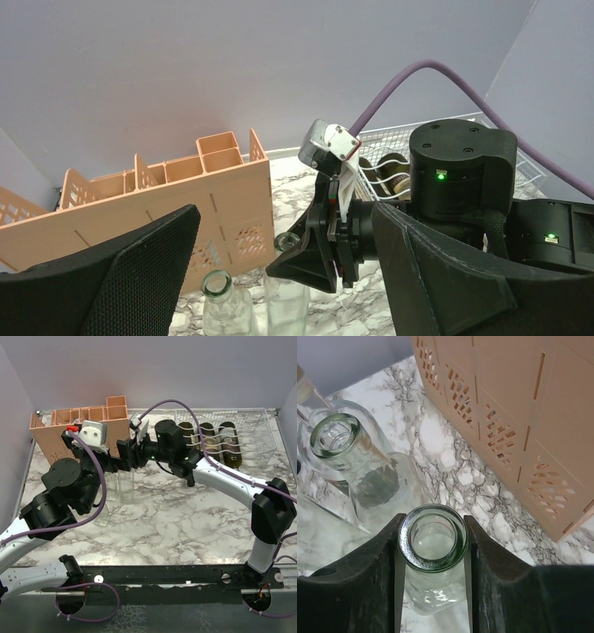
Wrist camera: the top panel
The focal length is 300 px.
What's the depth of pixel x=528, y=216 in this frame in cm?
I'd estimate 23.6cm.

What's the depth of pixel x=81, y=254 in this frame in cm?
It's roughly 8.3cm from the lens.

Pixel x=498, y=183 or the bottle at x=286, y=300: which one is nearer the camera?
Pixel x=498, y=183 is closer.

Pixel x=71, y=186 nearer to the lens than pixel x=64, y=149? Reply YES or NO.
YES

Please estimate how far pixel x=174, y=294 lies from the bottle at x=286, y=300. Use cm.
Somewhere around 27.5cm.

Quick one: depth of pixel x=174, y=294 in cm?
Approximately 11.9cm.

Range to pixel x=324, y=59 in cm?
Somewhere near 67.8cm.

